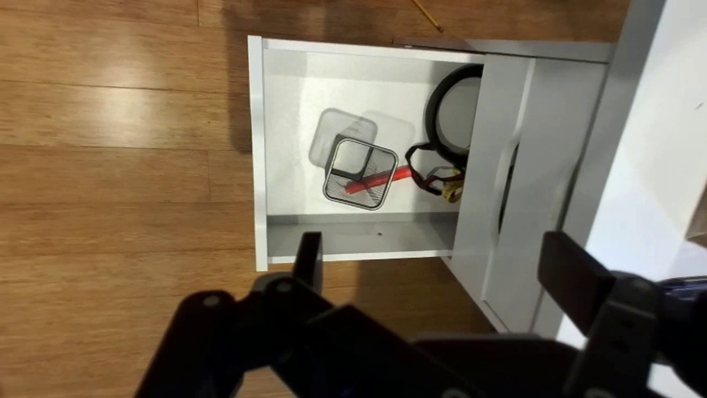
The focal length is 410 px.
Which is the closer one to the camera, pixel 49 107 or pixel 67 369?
pixel 49 107

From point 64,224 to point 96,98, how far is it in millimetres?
324

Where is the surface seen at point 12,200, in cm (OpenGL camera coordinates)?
(-79.8, 0.2, -94.3)

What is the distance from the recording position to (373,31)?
951 millimetres

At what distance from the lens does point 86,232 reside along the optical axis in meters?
1.00

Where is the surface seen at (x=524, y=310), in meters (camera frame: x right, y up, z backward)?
(0.193, -0.126, -0.468)

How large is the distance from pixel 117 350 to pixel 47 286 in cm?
25.9

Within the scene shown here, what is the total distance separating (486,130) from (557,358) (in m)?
0.49

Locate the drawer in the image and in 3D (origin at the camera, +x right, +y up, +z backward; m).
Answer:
[257,160], at (-0.137, 0.056, -0.560)

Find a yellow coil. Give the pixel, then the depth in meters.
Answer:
(453, 190), 0.735 meters

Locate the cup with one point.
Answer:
(381,160)

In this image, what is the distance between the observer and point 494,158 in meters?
0.52

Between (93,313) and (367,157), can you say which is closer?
(367,157)

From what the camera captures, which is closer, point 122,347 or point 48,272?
point 48,272

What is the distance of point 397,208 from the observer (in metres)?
0.76

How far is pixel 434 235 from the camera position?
71.2 centimetres

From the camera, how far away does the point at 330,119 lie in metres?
0.67

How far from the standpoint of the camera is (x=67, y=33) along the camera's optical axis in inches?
33.22

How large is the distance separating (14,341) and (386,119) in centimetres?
115.6

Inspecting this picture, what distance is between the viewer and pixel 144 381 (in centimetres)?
8.2
